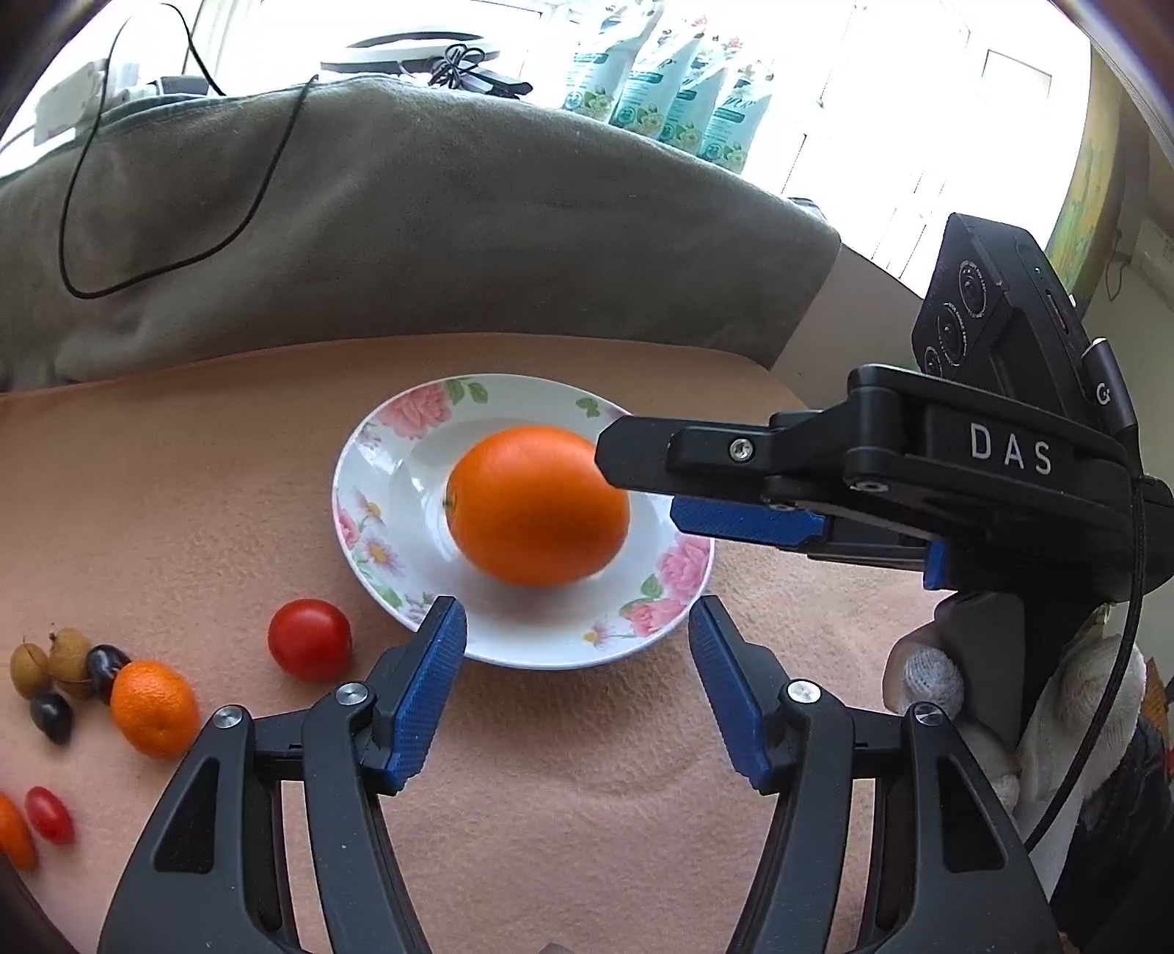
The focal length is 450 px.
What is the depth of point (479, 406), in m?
0.251
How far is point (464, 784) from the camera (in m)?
0.129
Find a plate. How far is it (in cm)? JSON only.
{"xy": [393, 468], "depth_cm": 20.3}
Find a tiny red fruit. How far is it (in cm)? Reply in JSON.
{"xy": [307, 630], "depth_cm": 13.2}
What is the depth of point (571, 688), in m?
0.168
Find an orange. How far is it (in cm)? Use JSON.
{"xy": [532, 511], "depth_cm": 15.0}
